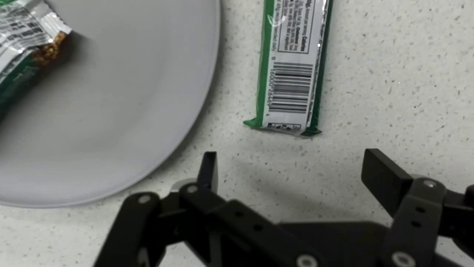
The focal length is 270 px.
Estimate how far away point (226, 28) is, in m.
0.184
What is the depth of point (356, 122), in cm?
20.3
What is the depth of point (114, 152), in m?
0.202
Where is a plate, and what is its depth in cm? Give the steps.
Pixel: (148, 96)
Opposite edges: (16, 104), (203, 104)
Size in the image = 203 - 16 = 187 px
True size: about 13.4 cm
Distance = focal length * true size / size in the image = 270 * 13.4 / 187 = 19.3 cm
